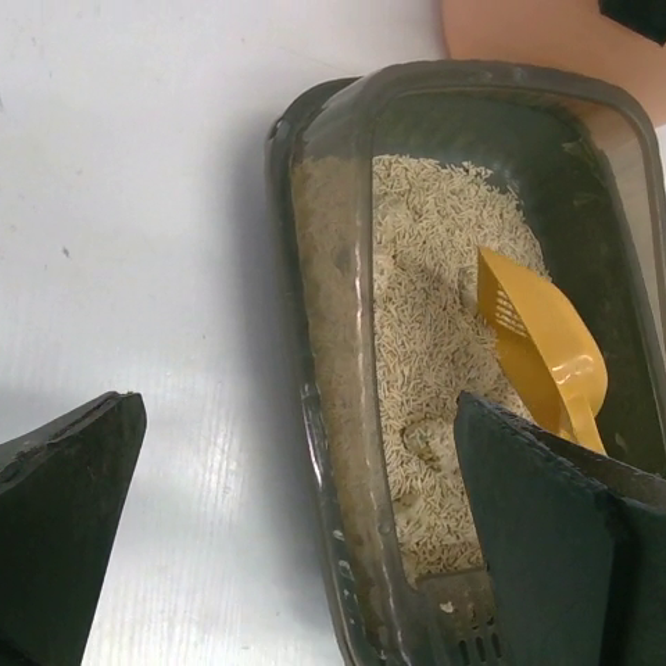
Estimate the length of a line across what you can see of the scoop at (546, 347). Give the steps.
True span ≈ 5.5 cm
Edges: (505, 374), (585, 324)
Span in the image = √((585 - 505)² + (374 - 324)²) = 94 px
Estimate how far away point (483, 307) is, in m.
0.34
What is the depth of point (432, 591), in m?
0.27
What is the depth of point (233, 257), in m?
0.34
